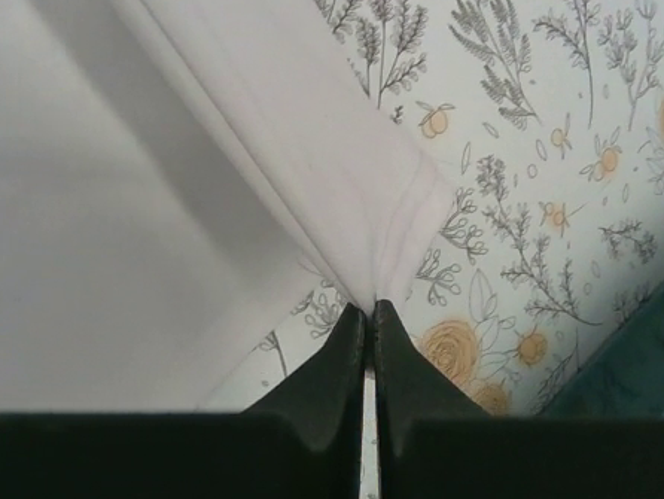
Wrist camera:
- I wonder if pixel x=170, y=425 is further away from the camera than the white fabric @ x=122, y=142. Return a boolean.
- False
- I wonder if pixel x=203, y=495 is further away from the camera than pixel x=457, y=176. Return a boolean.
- False
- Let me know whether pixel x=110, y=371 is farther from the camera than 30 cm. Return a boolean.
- False
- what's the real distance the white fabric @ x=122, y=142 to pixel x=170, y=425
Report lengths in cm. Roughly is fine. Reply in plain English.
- The Euclidean distance from the white fabric @ x=122, y=142 to pixel x=170, y=425 measures 17 cm.
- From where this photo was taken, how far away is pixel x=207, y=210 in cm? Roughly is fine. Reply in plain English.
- From where the picture was taken, pixel x=207, y=210 is about 20 cm away.
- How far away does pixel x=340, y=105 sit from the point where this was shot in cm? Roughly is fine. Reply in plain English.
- Pixel x=340, y=105 has a depth from the camera of 21 cm.
